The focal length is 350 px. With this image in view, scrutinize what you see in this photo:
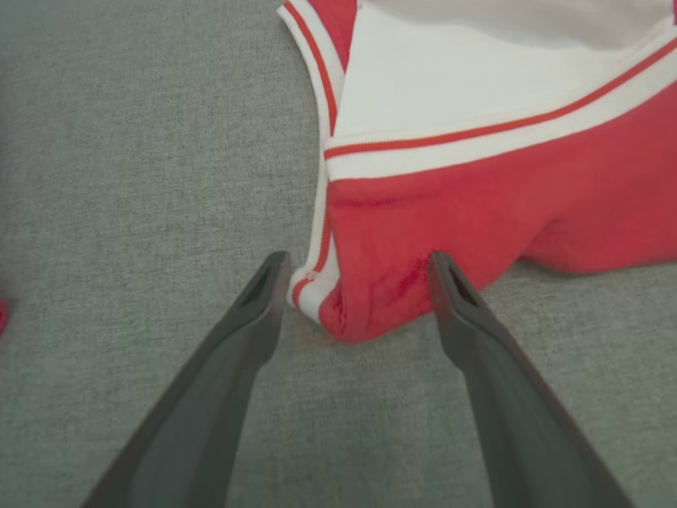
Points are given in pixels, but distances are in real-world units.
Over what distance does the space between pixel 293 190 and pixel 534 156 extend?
3.54 inches

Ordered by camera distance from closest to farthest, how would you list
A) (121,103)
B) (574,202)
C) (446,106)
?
(574,202) → (446,106) → (121,103)

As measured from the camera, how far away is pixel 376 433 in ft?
0.358

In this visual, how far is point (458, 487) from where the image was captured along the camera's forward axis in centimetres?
10.4

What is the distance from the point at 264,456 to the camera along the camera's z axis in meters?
0.110

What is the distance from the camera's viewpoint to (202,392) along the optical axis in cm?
6.5

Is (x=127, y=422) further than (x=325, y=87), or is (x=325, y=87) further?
(x=325, y=87)

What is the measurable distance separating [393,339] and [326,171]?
0.063 m

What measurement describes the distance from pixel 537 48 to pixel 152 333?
19.4 cm

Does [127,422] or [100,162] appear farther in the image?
[100,162]

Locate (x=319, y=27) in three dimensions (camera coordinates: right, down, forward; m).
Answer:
(-0.008, -0.104, 0.151)

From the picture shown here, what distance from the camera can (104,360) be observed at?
120 millimetres

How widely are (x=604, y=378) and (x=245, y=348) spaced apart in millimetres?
114

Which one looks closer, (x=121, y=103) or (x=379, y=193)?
(x=379, y=193)

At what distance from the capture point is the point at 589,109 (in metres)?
0.126

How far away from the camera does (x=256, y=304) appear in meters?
0.084

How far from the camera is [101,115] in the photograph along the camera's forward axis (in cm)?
15.4

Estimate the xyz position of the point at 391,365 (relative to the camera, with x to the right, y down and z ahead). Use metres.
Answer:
(0.018, 0.037, 0.114)

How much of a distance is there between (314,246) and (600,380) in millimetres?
105

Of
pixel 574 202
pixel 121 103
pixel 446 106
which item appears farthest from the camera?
pixel 121 103

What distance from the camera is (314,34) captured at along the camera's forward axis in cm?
15.1

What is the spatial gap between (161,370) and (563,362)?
5.30 inches

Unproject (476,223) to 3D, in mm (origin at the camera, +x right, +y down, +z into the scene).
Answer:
(47, -11, 114)
